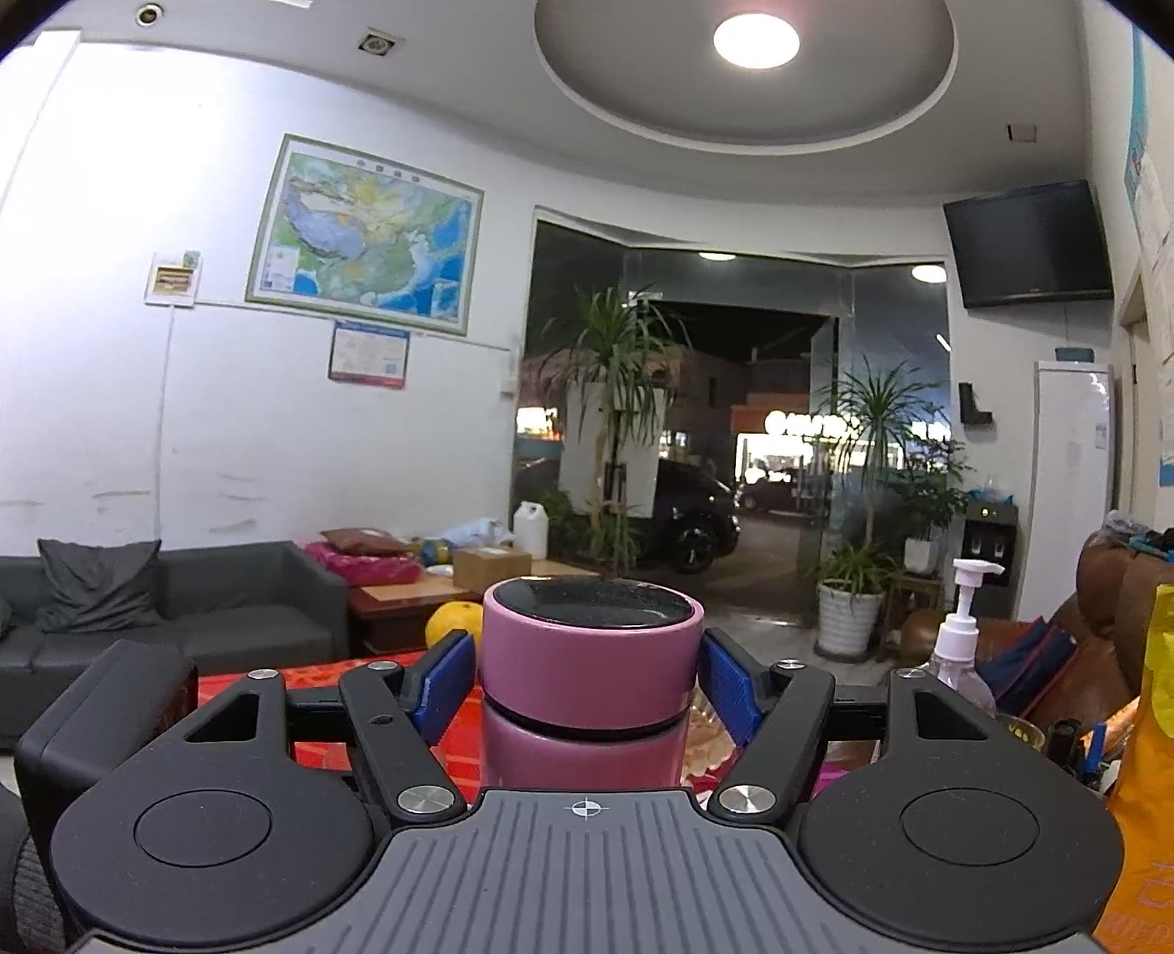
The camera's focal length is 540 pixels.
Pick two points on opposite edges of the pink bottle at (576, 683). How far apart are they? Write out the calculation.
Physical span ≈ 4.4 cm
Edges: (481, 679), (692, 688)
Span in pixels = √((692 - 481)² + (688 - 679)²) = 211 px
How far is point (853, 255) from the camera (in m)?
3.341
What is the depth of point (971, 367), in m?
2.733
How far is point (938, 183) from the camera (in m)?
2.722
